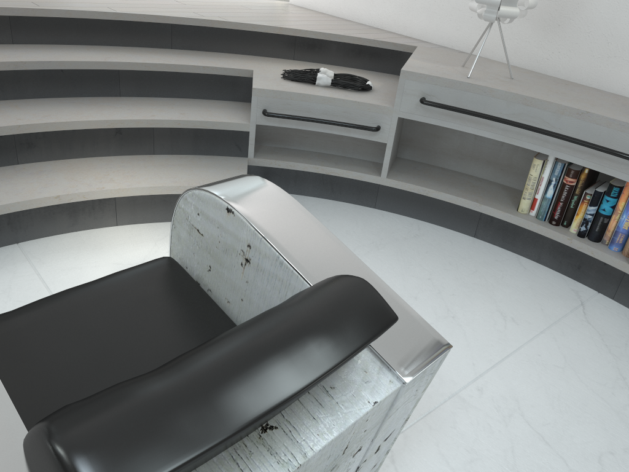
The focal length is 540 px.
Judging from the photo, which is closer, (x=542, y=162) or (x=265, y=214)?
(x=265, y=214)

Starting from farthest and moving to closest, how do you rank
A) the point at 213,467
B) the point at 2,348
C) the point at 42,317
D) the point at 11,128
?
1. the point at 11,128
2. the point at 42,317
3. the point at 2,348
4. the point at 213,467

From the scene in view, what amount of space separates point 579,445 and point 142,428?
1.40 m

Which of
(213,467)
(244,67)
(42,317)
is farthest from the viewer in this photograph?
(244,67)

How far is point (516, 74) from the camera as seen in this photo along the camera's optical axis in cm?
263

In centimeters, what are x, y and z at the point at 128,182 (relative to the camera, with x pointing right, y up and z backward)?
(-78, 15, -227)

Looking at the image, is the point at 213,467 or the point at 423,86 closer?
the point at 213,467

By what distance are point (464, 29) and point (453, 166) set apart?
0.79 metres

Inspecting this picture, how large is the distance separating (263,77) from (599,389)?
1.95 metres

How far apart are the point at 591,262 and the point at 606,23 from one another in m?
1.09

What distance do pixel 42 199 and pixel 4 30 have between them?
1.12 m

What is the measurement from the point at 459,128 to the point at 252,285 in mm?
1567

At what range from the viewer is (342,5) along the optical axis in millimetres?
3639

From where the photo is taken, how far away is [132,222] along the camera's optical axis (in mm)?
2313

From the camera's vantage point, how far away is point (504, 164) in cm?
271

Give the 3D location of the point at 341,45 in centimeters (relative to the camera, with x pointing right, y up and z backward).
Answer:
(15, 98, -308)

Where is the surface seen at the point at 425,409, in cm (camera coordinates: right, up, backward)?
(32, -55, -159)

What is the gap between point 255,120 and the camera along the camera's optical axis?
2582mm

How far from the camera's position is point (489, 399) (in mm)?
1651

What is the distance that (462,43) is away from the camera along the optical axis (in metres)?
3.02

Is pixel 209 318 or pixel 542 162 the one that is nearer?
pixel 209 318

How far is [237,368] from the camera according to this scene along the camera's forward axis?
0.66 meters

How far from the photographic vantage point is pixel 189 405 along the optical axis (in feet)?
2.01
